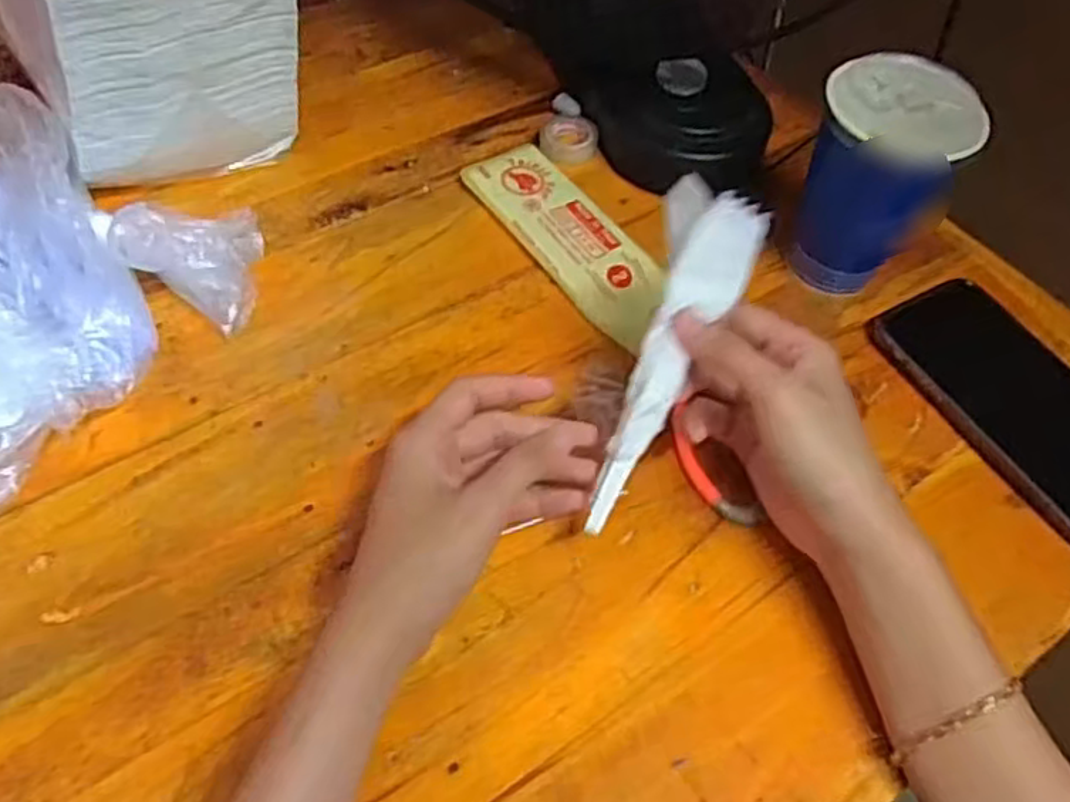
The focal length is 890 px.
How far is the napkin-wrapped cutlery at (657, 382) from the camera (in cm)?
39.7
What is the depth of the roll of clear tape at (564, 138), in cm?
57.6
